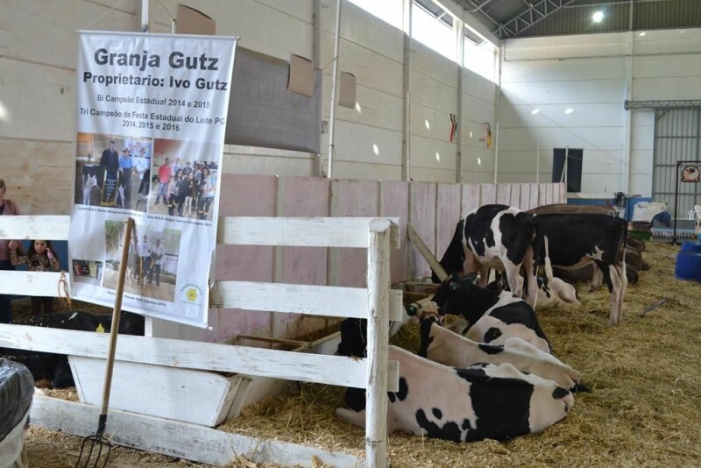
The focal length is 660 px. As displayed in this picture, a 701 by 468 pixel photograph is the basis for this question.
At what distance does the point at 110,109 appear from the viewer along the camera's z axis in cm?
403

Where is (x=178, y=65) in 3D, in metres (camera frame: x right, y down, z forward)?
(-1.01, -0.99, 3.86)

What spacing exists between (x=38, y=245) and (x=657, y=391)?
19.4ft

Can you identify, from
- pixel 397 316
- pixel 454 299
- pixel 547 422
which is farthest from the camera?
pixel 454 299

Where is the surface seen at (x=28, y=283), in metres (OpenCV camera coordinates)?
(-2.13, 0.33, 4.37)

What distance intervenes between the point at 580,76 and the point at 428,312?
27.2m

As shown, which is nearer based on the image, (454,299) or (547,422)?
(547,422)

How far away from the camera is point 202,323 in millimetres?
3777

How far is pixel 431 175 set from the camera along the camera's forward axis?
23562 mm

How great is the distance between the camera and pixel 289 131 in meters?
5.84

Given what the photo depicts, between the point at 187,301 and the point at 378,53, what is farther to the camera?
the point at 378,53

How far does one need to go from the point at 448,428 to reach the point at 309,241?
62.5 inches

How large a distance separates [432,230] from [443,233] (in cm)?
52

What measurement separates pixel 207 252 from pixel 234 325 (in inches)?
66.8

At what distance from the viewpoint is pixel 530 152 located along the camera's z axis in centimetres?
3091

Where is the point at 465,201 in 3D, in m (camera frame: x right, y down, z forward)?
(2.12, -0.60, 12.12)

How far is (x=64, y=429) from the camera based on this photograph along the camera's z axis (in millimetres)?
4324

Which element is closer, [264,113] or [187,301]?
[187,301]

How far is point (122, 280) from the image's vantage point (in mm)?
3812

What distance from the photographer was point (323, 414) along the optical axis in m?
4.59

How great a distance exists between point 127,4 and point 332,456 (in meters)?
8.35

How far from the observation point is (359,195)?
7.84m

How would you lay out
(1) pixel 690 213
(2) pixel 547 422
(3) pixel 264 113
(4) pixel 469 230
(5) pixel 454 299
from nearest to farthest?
1. (2) pixel 547 422
2. (3) pixel 264 113
3. (5) pixel 454 299
4. (4) pixel 469 230
5. (1) pixel 690 213
